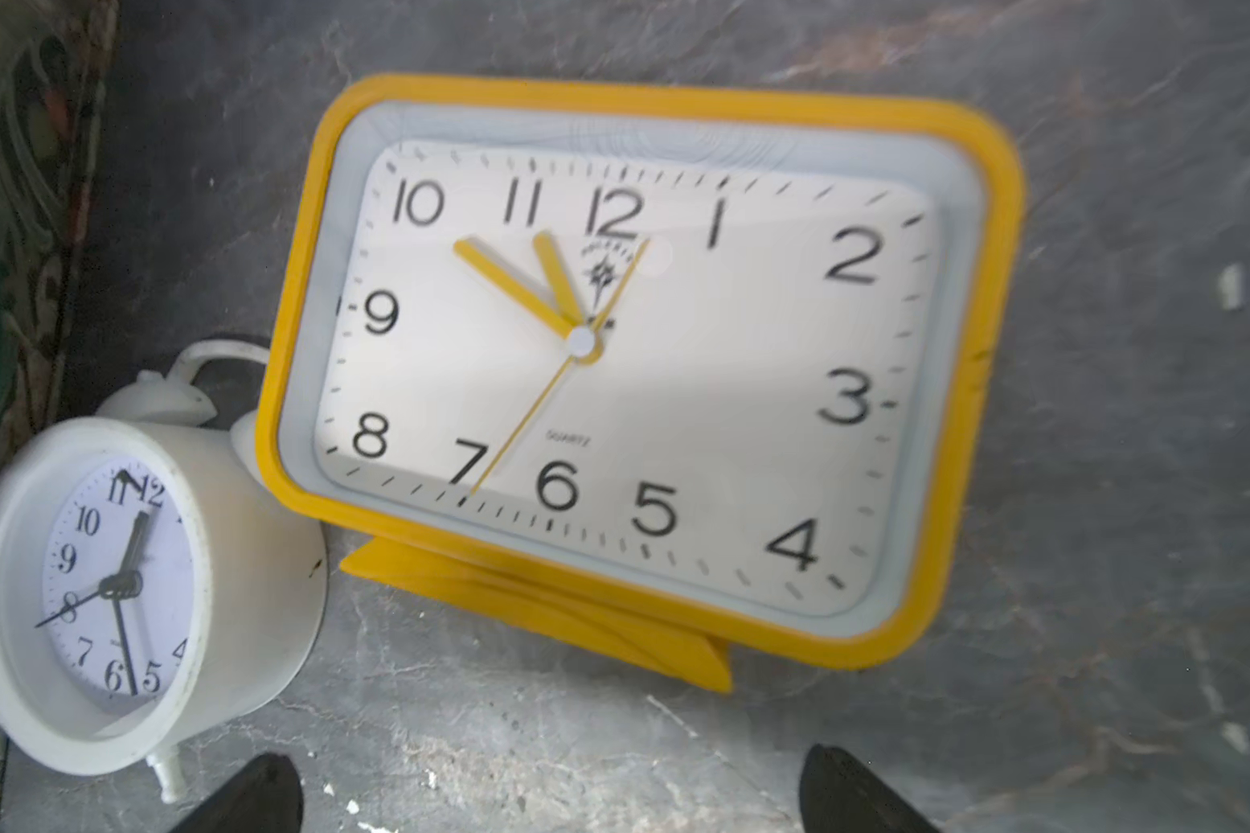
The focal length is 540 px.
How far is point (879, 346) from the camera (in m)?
0.10
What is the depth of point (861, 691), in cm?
13.1
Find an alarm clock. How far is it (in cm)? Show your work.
Position in the image: (633, 346)
Endpoints: (284, 285), (977, 426)
Size in pixels = sqrt((977 - 284)^2 + (426 - 285)^2) = 707 px
Actual size: about 14.9 cm
Depth = focal length * actual size / size in pixels = 540 * 14.9 / 707 = 11.4 cm
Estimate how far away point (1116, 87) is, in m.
0.12
